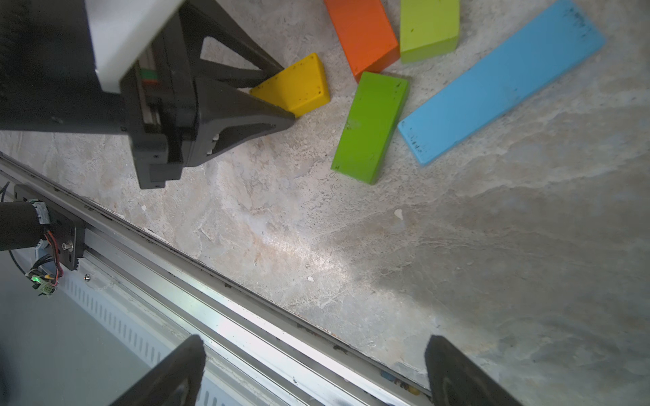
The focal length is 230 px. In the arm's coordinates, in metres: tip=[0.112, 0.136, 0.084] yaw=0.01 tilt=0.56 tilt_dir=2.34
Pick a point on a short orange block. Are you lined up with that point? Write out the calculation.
Short orange block: pixel (360, 20)
Where the gripper would land: (359, 281)
Gap right in the image ≈ 0.002 m
Gap up in the image ≈ 0.158 m
Image right, in the arm's axes = (cos(yaw), sin(yaw)) = (cos(0.01), sin(0.01)) = (1.000, 0.010)
Image up, in the arm's axes = (-sin(yaw), cos(yaw)) = (-0.010, 1.000)
Move = gap right * image right + gap up * image up = 0.002 * (1.000, 0.010) + 0.158 * (-0.010, 1.000) = (0.000, 0.158) m
Goal = tip + move = (0.112, 0.136) + (0.000, 0.158) = (0.112, 0.294) m
Distance to move = sqrt(0.000^2 + 0.158^2) = 0.158 m
Lined up (within 0.02 m)? 0.158 >= 0.02, so no
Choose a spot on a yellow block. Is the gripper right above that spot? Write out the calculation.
Yellow block: pixel (296, 90)
Where the gripper would land: (359, 281)
Gap right in the image ≈ -0.045 m
Gap up in the image ≈ 0.128 m
Image right, in the arm's axes = (cos(yaw), sin(yaw)) = (cos(0.01), sin(0.01)) = (1.000, 0.010)
Image up, in the arm's axes = (-sin(yaw), cos(yaw)) = (-0.010, 1.000)
Move = gap right * image right + gap up * image up = -0.045 * (1.000, 0.010) + 0.128 * (-0.010, 1.000) = (-0.046, 0.128) m
Goal = tip + move = (0.112, 0.136) + (-0.046, 0.128) = (0.066, 0.264) m
Distance to move = sqrt((-0.046)^2 + 0.128^2) = 0.136 m
Lined up (within 0.02 m)? 0.136 >= 0.02, so no
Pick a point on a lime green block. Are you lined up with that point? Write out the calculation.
Lime green block: pixel (380, 97)
Where the gripper would land: (359, 281)
Gap right in the image ≈ 0.014 m
Gap up in the image ≈ 0.115 m
Image right, in the arm's axes = (cos(yaw), sin(yaw)) = (cos(0.01), sin(0.01)) = (1.000, 0.010)
Image up, in the arm's axes = (-sin(yaw), cos(yaw)) = (-0.010, 1.000)
Move = gap right * image right + gap up * image up = 0.014 * (1.000, 0.010) + 0.115 * (-0.010, 1.000) = (0.013, 0.115) m
Goal = tip + move = (0.112, 0.136) + (0.013, 0.115) = (0.125, 0.251) m
Distance to move = sqrt(0.013^2 + 0.115^2) = 0.116 m
Lined up (within 0.02 m)? 0.116 >= 0.02, so no
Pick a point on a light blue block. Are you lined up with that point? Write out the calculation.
Light blue block: pixel (560, 37)
Where the gripper would land: (359, 281)
Gap right in the image ≈ 0.095 m
Gap up in the image ≈ 0.128 m
Image right, in the arm's axes = (cos(yaw), sin(yaw)) = (cos(0.01), sin(0.01)) = (1.000, 0.010)
Image up, in the arm's axes = (-sin(yaw), cos(yaw)) = (-0.010, 1.000)
Move = gap right * image right + gap up * image up = 0.095 * (1.000, 0.010) + 0.128 * (-0.010, 1.000) = (0.094, 0.129) m
Goal = tip + move = (0.112, 0.136) + (0.094, 0.129) = (0.206, 0.265) m
Distance to move = sqrt(0.094^2 + 0.129^2) = 0.160 m
Lined up (within 0.02 m)? 0.160 >= 0.02, so no
